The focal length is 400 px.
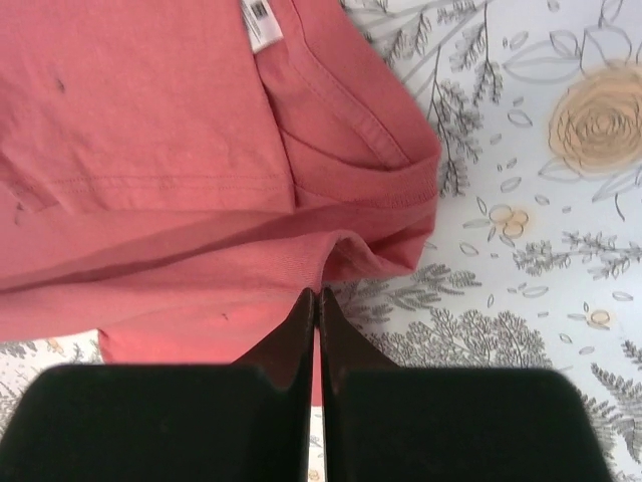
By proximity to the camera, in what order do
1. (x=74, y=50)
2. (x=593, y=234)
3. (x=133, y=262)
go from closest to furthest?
(x=593, y=234)
(x=74, y=50)
(x=133, y=262)

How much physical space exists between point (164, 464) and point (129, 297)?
217 millimetres

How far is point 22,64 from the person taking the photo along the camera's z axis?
210mm

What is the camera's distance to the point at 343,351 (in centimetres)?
8.6

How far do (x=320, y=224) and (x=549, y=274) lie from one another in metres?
0.111

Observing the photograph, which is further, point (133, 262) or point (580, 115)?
point (133, 262)

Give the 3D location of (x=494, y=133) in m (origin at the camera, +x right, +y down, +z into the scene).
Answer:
(0.071, -0.046, 0.162)

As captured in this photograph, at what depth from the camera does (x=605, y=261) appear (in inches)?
6.83

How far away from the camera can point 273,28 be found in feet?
0.532

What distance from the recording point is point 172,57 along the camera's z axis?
0.603 ft

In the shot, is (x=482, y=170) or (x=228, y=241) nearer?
(x=482, y=170)

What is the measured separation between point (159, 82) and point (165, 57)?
13mm

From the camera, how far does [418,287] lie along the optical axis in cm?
20.7

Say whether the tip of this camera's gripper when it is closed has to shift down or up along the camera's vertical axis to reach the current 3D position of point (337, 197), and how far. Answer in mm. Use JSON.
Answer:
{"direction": "up", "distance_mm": 42}

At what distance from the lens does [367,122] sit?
0.167m

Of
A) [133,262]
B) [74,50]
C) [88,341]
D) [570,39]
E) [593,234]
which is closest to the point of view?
[570,39]

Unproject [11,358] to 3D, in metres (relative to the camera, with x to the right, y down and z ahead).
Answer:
(-0.297, 0.109, 0.373)

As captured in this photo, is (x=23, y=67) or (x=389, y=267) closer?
(x=389, y=267)

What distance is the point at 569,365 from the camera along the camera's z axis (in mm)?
204

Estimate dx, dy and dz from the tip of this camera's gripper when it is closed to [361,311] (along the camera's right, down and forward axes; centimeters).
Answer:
(2.4, 1.9, 7.7)

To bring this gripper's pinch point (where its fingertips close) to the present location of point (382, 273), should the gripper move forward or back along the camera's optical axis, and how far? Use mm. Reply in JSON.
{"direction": "forward", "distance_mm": 31}

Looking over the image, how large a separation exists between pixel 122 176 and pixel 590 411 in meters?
0.293

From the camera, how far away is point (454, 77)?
0.156m

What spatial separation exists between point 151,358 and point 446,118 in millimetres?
248

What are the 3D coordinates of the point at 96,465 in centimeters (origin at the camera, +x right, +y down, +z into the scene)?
(-1.7, 1.6, 2.9)

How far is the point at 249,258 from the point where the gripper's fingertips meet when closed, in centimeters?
4.3

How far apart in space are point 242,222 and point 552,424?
19.7 cm
